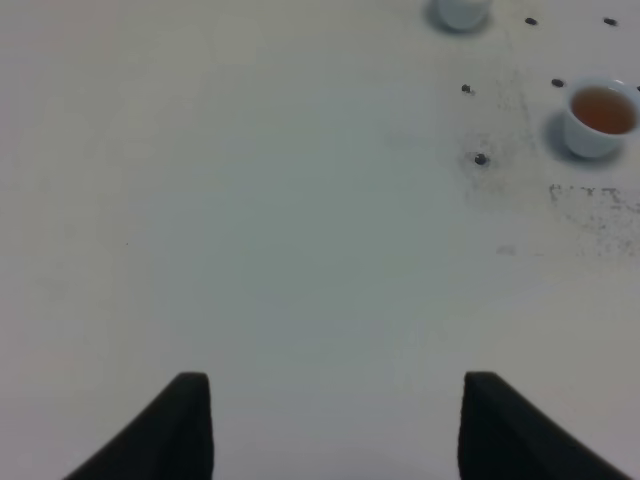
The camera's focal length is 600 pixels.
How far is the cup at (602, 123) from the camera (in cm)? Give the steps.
Actual span ≈ 5.6 cm
Edges: (602, 78), (602, 155)
Apparent span = 155 − 78 = 77 px
Depth = focal length × actual span / apparent span = 600 × 5.6 / 77 = 43.6 cm
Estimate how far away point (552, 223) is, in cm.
42.6
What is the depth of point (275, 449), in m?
0.333
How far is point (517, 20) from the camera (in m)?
0.546
